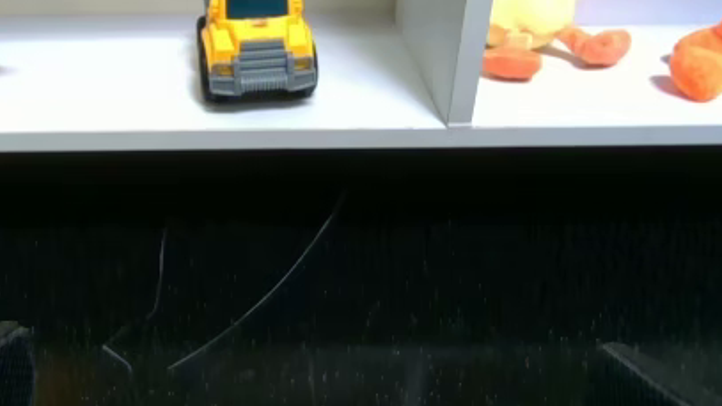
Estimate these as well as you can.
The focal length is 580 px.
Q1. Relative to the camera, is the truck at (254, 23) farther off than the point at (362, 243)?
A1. no

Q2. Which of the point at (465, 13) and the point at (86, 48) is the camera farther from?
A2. the point at (86, 48)

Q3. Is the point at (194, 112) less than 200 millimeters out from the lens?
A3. no

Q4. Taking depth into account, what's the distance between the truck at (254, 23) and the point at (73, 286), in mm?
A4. 182 millimeters

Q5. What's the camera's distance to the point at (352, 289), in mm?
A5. 330 millimeters

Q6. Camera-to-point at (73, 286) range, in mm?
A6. 314 millimeters

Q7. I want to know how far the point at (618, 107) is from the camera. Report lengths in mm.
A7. 328 millimeters

